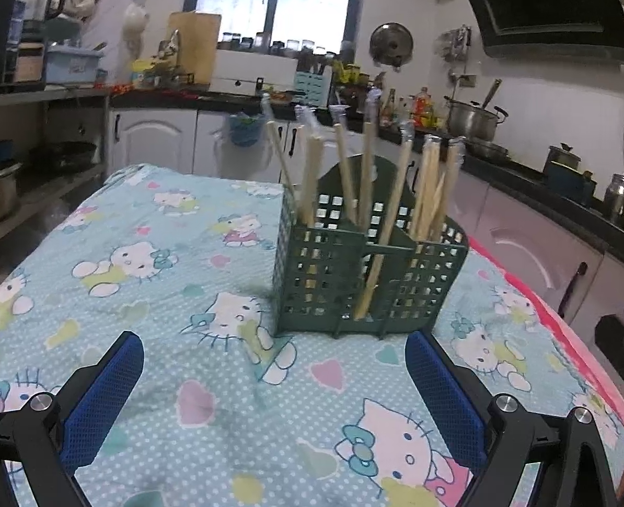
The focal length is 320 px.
Question: Estimate the distance that separates the cartoon-cat tablecloth @ (166, 282) and the point at (64, 115). In cm, please.
Answer: roughly 142.8 centimetres

Question: Identify the one closer to the camera: the cartoon-cat tablecloth @ (166, 282) or the metal shelf @ (45, 193).
Answer: That would be the cartoon-cat tablecloth.

Question: Taking the point at (437, 437) as the reference, how far behind it is the point at (101, 12) in depth (cm)?
Answer: Depth difference is 86.7 centimetres.

Question: Out of the point at (281, 504) and the green plastic lattice holder @ (367, 272), which is closer in?
Answer: Should be the point at (281, 504).

